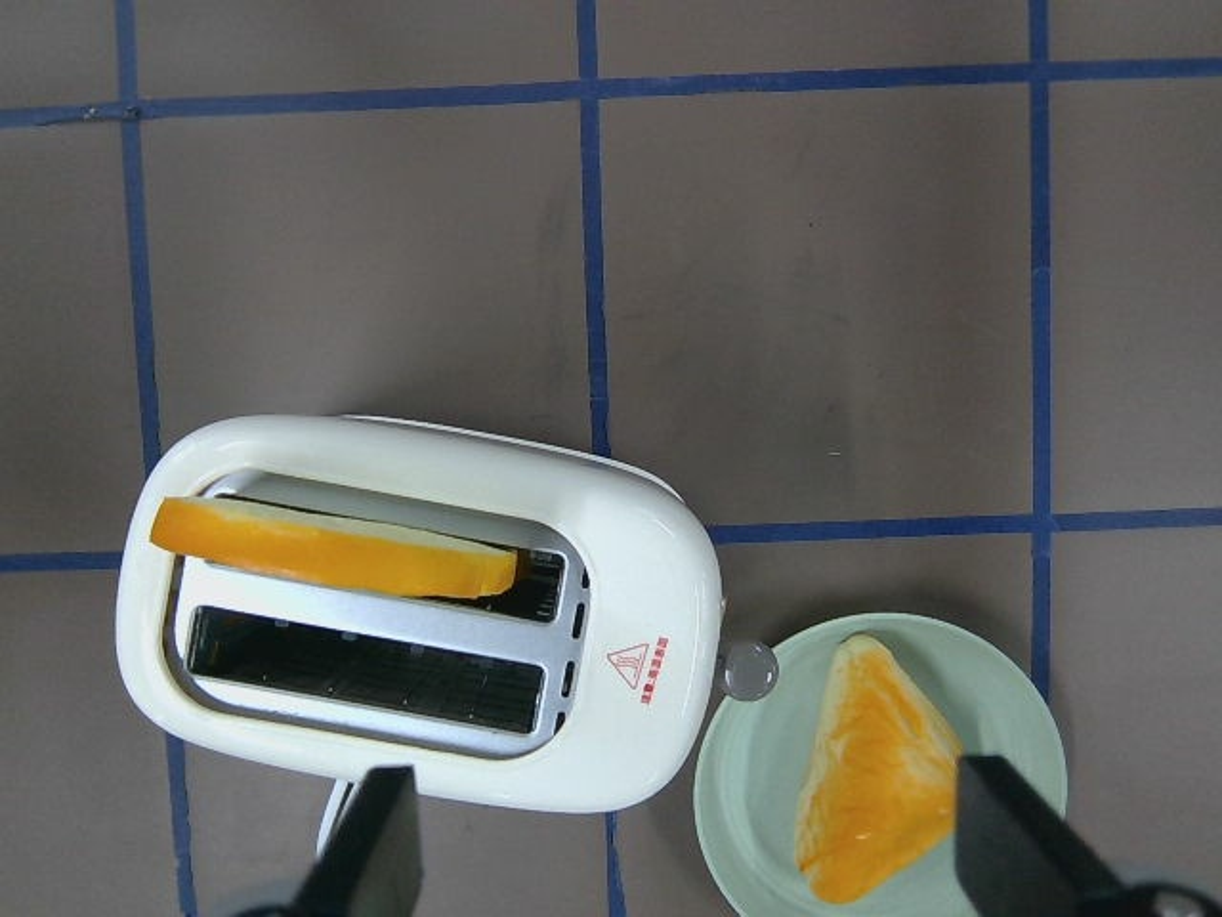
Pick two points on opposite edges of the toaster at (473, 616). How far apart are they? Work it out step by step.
Real size ≈ 21.9 cm
Opposite edges: (124, 560), (717, 656)
Apparent size = √((717 − 124)² + (656 − 560)²) = 601 px
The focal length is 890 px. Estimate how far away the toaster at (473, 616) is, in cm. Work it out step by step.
Distance from the camera = focal length × real size / apparent size = 890 × 21.9 / 601 = 32.4 cm
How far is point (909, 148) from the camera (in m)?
0.468
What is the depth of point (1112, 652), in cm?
49.0
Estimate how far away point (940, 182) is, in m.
0.470
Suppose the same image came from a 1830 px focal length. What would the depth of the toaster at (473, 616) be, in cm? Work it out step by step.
Distance from the camera = focal length × real size / apparent size = 1830 × 21.9 / 601 = 66.7 cm
